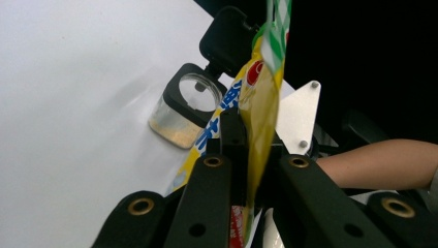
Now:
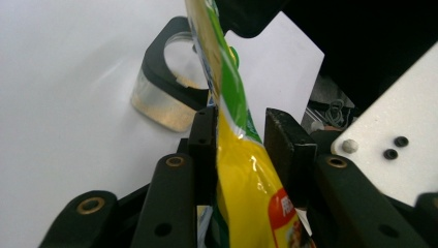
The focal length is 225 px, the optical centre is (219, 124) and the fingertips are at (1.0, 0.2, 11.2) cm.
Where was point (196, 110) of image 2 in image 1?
[202, 127]
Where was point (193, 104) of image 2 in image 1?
[199, 123]
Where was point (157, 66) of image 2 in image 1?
[175, 94]
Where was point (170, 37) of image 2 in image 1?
[183, 76]
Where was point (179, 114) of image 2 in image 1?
[186, 132]
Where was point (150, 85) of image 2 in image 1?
[167, 109]
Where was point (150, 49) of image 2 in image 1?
[170, 82]
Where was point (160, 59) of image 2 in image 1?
[177, 89]
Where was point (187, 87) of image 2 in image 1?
[195, 109]
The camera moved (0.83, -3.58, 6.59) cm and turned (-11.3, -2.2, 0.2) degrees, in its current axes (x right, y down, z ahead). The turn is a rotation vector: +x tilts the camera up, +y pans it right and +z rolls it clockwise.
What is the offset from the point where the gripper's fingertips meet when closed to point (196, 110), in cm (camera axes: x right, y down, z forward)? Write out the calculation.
Same point in image 1: (202, 127)
Lens distortion: small
With the camera's turn undone = (202, 127) rotated by (11.3, 2.2, -0.2) degrees = (210, 82)
Disparity in y = 82 - 110 = -28 px
Pixels from centre = 82 - 124 = -42 px
Depth = (focal length * move down - pixels from centre * move ahead) / disparity = (225 * (-3.58) - (-42) * 6.59) / (-28) = (-805.5 - (-276.78)) / (-28) = -528.72 / (-28) = 18.9 cm
Right of the camera = (x - centre x) * depth / focal length = (196 - 219) * 18.9 / 225 = -1.9 cm
Down from the camera = (y - centre y) * depth / focal length = (110 - 124) * 18.9 / 225 = -1.2 cm
From the fingertips = (right, down, depth) - fingertips = (-1.9, -1.2, 18.9) - (1.0, 0.2, 11.2) = (-2.9, -1.4, 7.7) cm
Is that point where the fingertips would close? no
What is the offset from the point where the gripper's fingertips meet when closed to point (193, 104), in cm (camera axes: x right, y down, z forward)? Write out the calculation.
Same point in image 1: (199, 123)
Lens distortion: small
With the camera's turn undone = (199, 123) rotated by (11.3, 2.2, -0.2) degrees = (207, 78)
Disparity in y = 78 - 104 = -26 px
Pixels from centre = 78 - 124 = -46 px
Depth = (focal length * move down - pixels from centre * move ahead) / disparity = (225 * (-3.58) - (-46) * 6.59) / (-26) = (-805.5 - (-303.14)) / (-26) = -502.36 / (-26) = 19.3 cm
Right of the camera = (x - centre x) * depth / focal length = (193 - 219) * 19.3 / 225 = -2.2 cm
Down from the camera = (y - centre y) * depth / focal length = (104 - 124) * 19.3 / 225 = -1.7 cm
From the fingertips = (right, down, depth) - fingertips = (-2.2, -1.7, 19.3) - (1.0, 0.2, 11.2) = (-3.2, -1.9, 8.1) cm
Is that point where the fingertips would close? no
